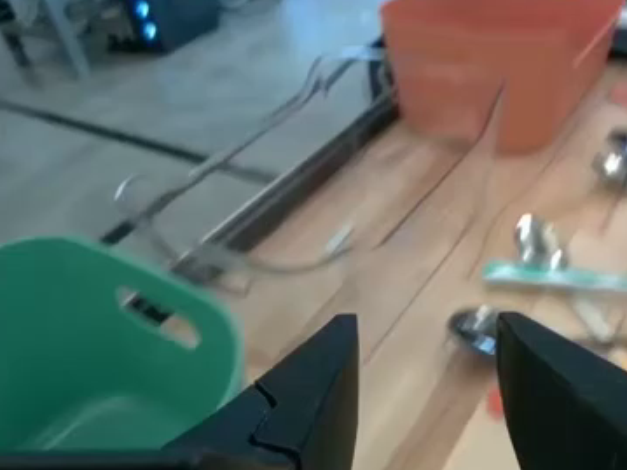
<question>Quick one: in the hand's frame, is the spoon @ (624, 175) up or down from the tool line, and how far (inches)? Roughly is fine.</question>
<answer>For the arm to point straight at the spoon @ (624, 175), its up/down shift in the gripper frame is 2in down.</answer>
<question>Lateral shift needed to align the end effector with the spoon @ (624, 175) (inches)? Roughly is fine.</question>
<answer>Roughly 8in to the right for the spoon @ (624, 175).</answer>
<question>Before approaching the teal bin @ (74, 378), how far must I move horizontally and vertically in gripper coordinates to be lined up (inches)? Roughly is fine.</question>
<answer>The in-plane displacement from the gripper axis to the teal bin @ (74, 378) amounts to 8in to the left and 5in down.</answer>
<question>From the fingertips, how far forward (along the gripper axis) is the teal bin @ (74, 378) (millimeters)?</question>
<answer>193mm along the approach axis.</answer>
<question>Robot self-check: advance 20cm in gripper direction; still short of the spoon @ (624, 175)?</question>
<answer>Yes</answer>
